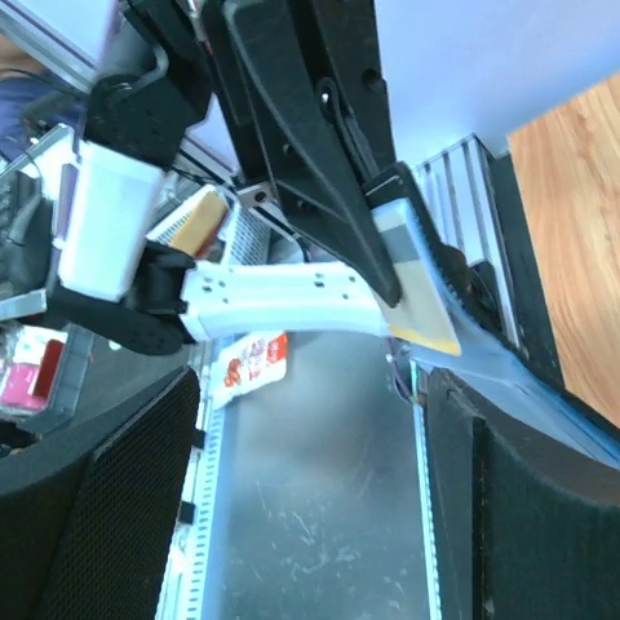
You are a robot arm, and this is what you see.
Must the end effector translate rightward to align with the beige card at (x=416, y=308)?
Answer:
yes
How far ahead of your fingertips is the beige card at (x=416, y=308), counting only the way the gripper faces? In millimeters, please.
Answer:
Approximately 61 mm.
